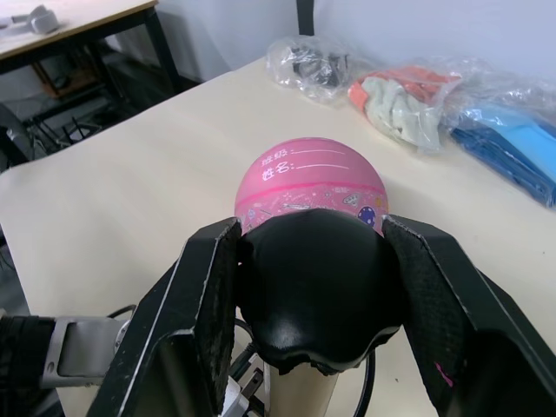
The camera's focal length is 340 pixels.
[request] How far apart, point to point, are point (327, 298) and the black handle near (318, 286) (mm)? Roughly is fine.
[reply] 3
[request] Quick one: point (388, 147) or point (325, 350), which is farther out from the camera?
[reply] point (388, 147)
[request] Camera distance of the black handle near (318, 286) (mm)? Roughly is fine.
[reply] 76
